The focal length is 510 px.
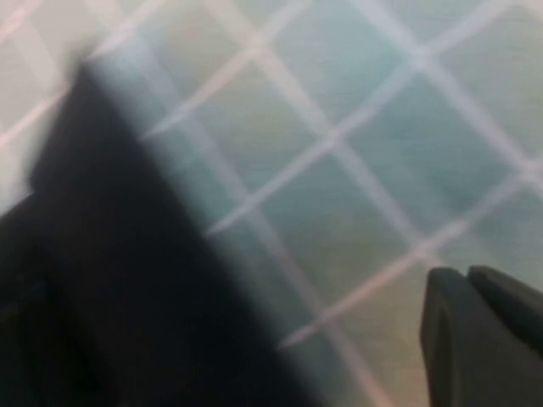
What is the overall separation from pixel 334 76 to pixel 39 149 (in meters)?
0.150

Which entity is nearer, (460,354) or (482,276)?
(460,354)

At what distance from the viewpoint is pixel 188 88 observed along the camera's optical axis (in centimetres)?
23.3

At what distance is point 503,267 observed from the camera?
0.576ft

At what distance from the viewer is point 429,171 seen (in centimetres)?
19.0

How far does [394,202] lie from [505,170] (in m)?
0.039

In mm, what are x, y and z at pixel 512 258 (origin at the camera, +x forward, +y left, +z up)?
(175, -82, -15)

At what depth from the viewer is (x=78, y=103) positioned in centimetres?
25.4

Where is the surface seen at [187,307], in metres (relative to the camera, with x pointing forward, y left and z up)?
(0.212, 0.034, -0.038)

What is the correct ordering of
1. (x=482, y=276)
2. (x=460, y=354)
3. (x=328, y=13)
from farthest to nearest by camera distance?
(x=328, y=13) > (x=482, y=276) > (x=460, y=354)

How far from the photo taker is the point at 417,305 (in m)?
0.183

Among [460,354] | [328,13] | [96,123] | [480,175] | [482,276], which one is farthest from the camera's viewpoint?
[96,123]

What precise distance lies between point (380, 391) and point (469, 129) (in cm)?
9.9

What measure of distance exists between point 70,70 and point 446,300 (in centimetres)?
22.8

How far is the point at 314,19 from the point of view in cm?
21.6

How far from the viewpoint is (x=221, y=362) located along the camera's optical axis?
20.1 centimetres

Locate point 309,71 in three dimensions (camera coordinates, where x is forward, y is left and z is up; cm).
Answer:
(21.3, -1.6, 5.9)

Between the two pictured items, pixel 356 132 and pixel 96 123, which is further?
pixel 96 123

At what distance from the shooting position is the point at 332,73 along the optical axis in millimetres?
210

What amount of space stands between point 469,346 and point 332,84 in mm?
155

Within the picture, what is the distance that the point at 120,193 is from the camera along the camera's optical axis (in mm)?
235

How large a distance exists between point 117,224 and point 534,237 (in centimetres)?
16.8

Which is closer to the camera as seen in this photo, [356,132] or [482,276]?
[482,276]
